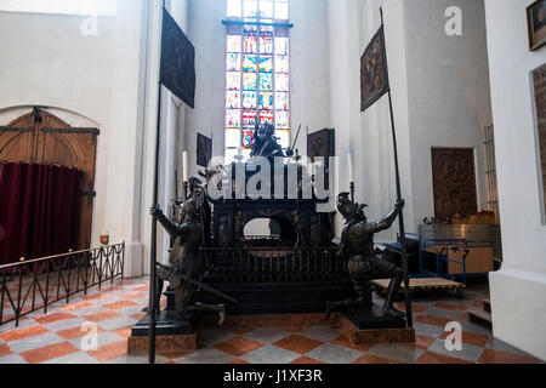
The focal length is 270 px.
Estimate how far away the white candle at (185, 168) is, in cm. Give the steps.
Opposite edges: (185, 150), (185, 182)
Real size: about 34.1 cm
Size in pixels = 182 - 150 = 32 px
Distance from the camera = focal length * real size / size in pixels = 270 * 34.1 / 32 = 287.7 cm
